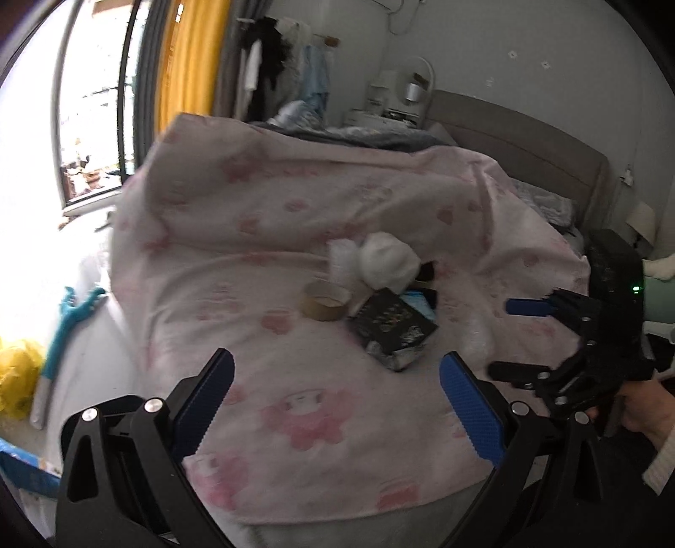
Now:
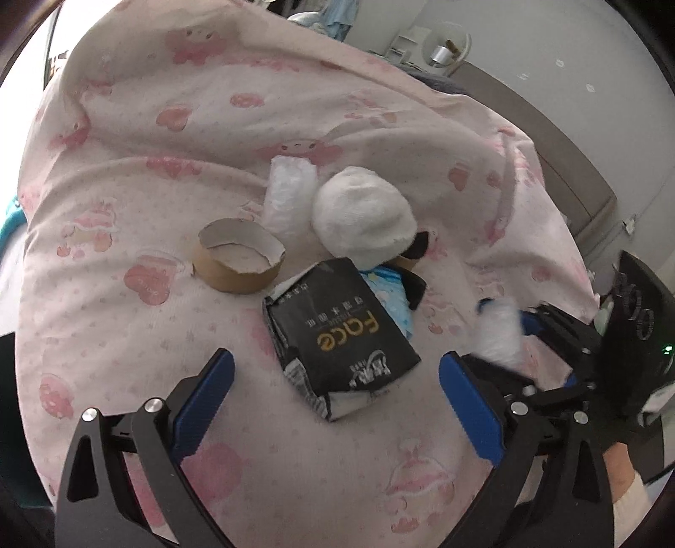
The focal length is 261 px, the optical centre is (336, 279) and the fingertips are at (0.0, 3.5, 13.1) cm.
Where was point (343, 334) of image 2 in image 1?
[393, 322]
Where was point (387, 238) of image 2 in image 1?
[404, 270]
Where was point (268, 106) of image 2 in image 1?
[311, 207]
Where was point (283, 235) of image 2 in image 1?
[347, 285]
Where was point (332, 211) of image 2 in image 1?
[371, 264]
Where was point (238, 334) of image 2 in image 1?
[339, 338]
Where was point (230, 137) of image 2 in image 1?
[292, 233]
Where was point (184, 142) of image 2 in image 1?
[261, 240]
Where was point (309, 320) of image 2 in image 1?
[374, 320]
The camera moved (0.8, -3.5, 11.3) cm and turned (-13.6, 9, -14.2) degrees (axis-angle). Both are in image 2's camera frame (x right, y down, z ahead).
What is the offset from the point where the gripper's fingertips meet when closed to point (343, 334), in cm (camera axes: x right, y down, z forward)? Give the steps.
Same point in image 1: (393, 322)
Lens distortion: small
Corrected for the turn = (393, 322) rotated by (13.6, -9, 14.2) degrees = (347, 267)
Parallax in y = 267 - 334 = -67 px
Pixels from centre = 267 - 279 = -12 px
Depth = (focal length · move down - pixels from centre · move ahead) / parallax = (261 · (-3.5) - (-12) · 11.3) / (-67) = (-913.5 - (-135.6)) / (-67) = -777.9 / (-67) = 11.6 cm
Right of the camera = (x - centre x) · depth / focal length = (343 - 336) · 11.6 / 261 = 0.3 cm
Down from the camera = (y - centre y) · depth / focal length = (334 - 279) · 11.6 / 261 = 2.4 cm
From the fingertips = (right, down, depth) - fingertips = (0.3, 2.4, 11.6) - (0.0, 3.5, 13.1) = (0.3, -1.1, -1.5) cm
Between the fingers? maybe
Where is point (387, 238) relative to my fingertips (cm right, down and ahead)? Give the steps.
Same point in image 1: (404, 270)
Lens distortion: small
Corrected for the turn = (404, 270) rotated by (13.6, -9, 14.2) degrees = (371, 220)
Parallax in y = 220 - 238 = -18 px
Pixels from centre = 220 - 279 = -59 px
Depth = (focal length · move down - pixels from centre · move ahead) / parallax = (261 · (-3.5) - (-59) · 11.3) / (-18) = (-913.5 - (-666.7)) / (-18) = -246.8 / (-18) = 13.7 cm
Right of the camera = (x - centre x) · depth / focal length = (387 - 336) · 13.7 / 261 = 2.7 cm
Down from the camera = (y - centre y) · depth / focal length = (238 - 279) · 13.7 / 261 = -2.2 cm
From the fingertips = (right, down, depth) - fingertips = (2.7, -2.2, 13.7) - (0.0, 3.5, 13.1) = (2.7, -5.7, 0.6) cm
Between the fingers? no
